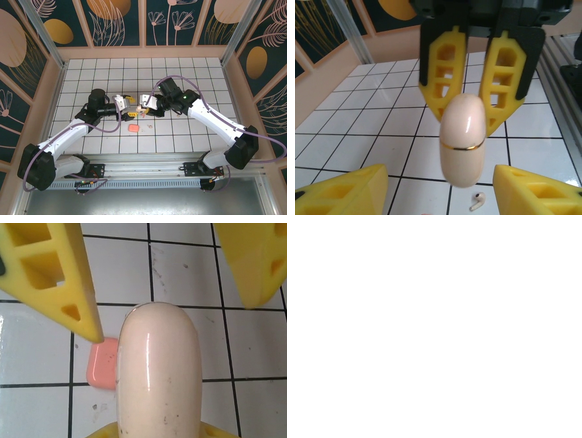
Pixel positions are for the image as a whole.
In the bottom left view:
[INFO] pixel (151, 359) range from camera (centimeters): 6.1
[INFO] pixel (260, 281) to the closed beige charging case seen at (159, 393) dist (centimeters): 5.5
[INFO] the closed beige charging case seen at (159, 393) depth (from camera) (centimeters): 5.9
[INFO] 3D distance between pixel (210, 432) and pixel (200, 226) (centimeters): 37.5
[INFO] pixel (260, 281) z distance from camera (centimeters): 8.7
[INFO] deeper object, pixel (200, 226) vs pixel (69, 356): pixel (200, 226)
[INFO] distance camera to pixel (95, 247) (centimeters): 35.2
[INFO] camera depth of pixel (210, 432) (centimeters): 7.9
